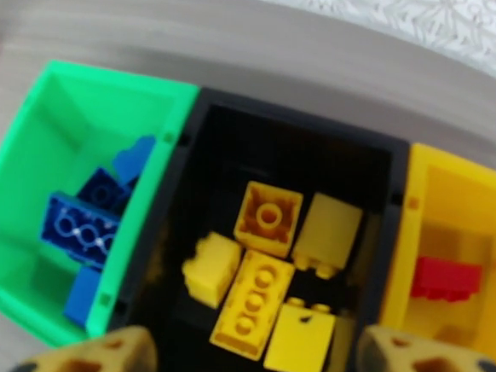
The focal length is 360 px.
From the black bin seen at x=289, y=130, the jaws are off to the left as seen in the photo.
In image terms, the vertical direction the red brick seen at x=446, y=277 must move to reach the black bin seen at x=289, y=130 is up.
With the green bin seen at x=32, y=139 and the yellow bin seen at x=484, y=189 compared, the object at the greater distance from the fingertips is the green bin.
Keeping the gripper fixed, to line up with it the red brick seen at x=446, y=277 would have to be pushed in this view to the left.
